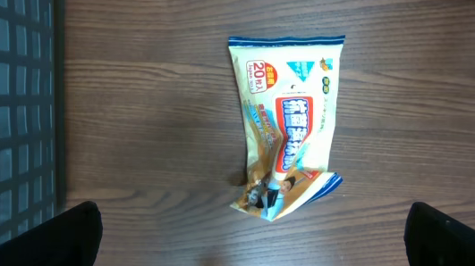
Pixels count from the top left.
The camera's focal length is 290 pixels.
**Question:** Find: distance between gripper tips and the snack pouch @ <285, 66>.
**Answer:** 25.3 cm

